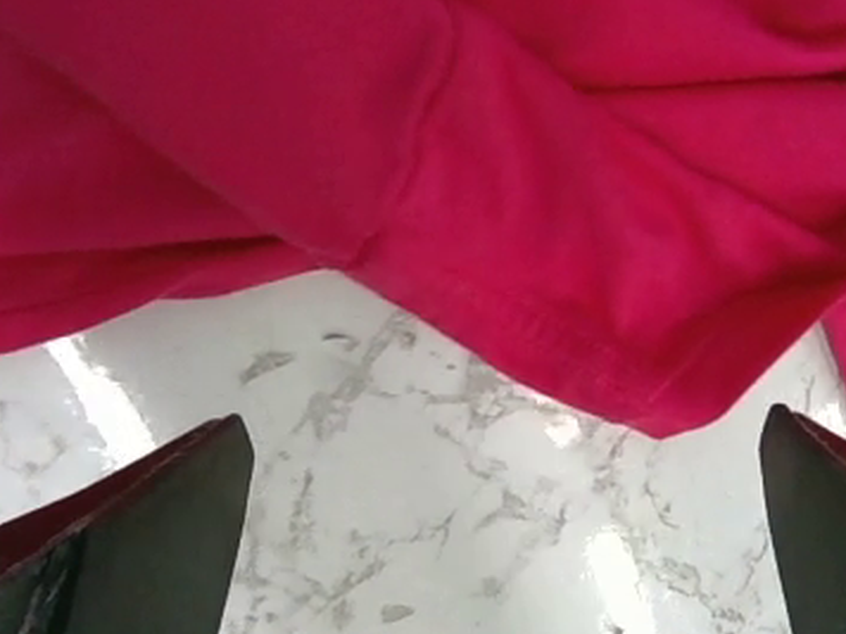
Robot, how far forward along the gripper's axis is the red cloth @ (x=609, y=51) from your fingertips (centimeters)? Digits only. 12.5
Determine if the red cloth is positioned left of the end effector. No.
